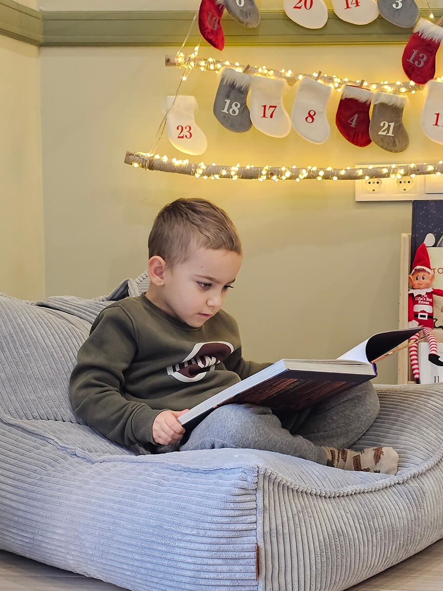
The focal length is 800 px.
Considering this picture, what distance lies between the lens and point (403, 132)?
213 cm

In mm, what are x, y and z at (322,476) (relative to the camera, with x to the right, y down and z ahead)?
(151, 272, 1196)

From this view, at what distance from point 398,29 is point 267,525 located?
1.55 meters

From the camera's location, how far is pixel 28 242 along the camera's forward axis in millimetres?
2197

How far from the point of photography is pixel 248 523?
1038 millimetres

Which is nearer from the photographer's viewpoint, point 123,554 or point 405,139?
point 123,554

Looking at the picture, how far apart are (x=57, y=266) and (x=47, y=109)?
43 cm

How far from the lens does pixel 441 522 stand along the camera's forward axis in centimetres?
134

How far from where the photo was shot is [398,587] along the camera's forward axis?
1217 mm

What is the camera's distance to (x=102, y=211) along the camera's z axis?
2.27m

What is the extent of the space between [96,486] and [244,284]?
1.11 metres

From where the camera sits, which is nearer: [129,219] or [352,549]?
[352,549]

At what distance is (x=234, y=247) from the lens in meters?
1.53

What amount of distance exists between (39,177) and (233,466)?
56.0 inches

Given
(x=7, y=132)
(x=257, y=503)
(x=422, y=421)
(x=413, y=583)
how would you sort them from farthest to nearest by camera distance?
1. (x=7, y=132)
2. (x=422, y=421)
3. (x=413, y=583)
4. (x=257, y=503)

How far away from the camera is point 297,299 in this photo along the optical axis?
2.24 meters

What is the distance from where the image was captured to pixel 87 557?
1187mm

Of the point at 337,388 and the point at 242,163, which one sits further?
the point at 242,163

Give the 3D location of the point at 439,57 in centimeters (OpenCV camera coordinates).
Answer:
(58, -63, 214)

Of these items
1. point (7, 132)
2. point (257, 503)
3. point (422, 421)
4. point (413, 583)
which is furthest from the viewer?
point (7, 132)

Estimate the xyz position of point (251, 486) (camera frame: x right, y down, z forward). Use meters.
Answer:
(0.04, 0.25, 1.04)

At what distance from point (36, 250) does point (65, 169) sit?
0.24 m

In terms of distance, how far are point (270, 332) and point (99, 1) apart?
1016 millimetres
